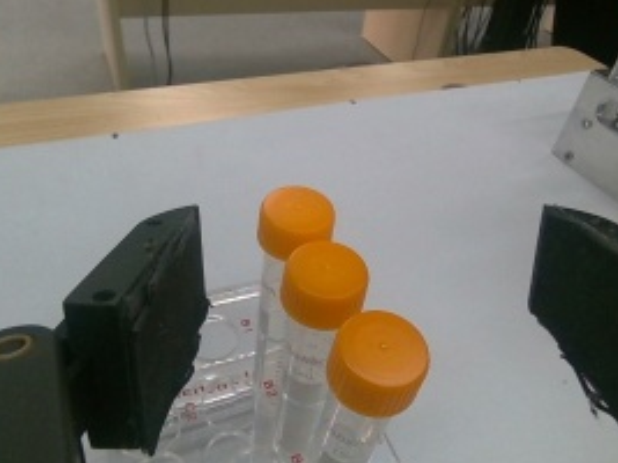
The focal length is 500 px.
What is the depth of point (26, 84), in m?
1.72
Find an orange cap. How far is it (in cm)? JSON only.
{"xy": [380, 353], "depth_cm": 10.6}
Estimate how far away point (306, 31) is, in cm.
236.5
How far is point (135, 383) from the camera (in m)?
0.07
